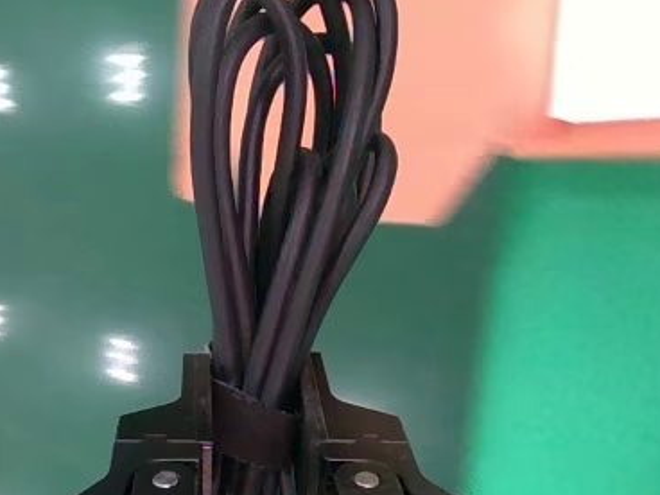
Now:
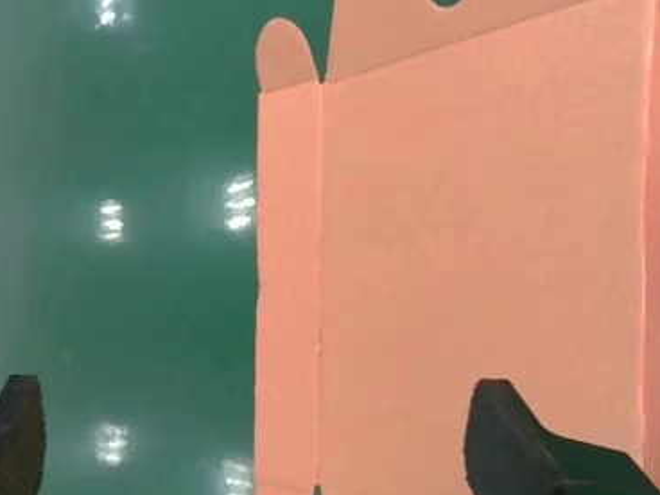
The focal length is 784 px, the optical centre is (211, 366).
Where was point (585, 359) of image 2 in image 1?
[470, 24]
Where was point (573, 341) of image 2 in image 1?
[461, 9]
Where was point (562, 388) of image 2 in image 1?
[450, 53]
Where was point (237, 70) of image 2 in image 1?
out of view
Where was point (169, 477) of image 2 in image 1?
[89, 219]
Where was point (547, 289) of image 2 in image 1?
out of view
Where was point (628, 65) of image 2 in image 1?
out of view
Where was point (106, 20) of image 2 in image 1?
out of view
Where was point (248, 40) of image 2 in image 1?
out of view
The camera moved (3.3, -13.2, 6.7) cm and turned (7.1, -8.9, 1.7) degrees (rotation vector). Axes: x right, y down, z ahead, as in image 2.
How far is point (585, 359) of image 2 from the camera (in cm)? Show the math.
In image 1: (470, 24)
Lens distortion: small
Corrected for the turn = (470, 24) rotated by (-7.1, 8.9, -1.7) degrees = (588, 107)
Parallax in y = 107 - 359 = -252 px
Pixels from centre = 107 - 366 = -259 px
Depth = (focal length * move down - pixels from centre * move ahead) / parallax = (784 * (-13.2) - (-259) * 6.7) / (-252) = (-10348.8 - (-1735.3)) / (-252) = -8613.5 / (-252) = 34.2 cm
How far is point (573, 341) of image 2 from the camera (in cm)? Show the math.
In image 1: (461, 9)
Lens distortion: small
Corrected for the turn = (461, 9) rotated by (-7.1, 8.9, -1.7) degrees = (577, 94)
Parallax in y = 94 - 341 = -247 px
Pixels from centre = 94 - 366 = -272 px
Depth = (focal length * move down - pixels from centre * move ahead) / parallax = (784 * (-13.2) - (-272) * 6.7) / (-247) = (-10348.8 - (-1822.4)) / (-247) = -8526.4 / (-247) = 34.5 cm
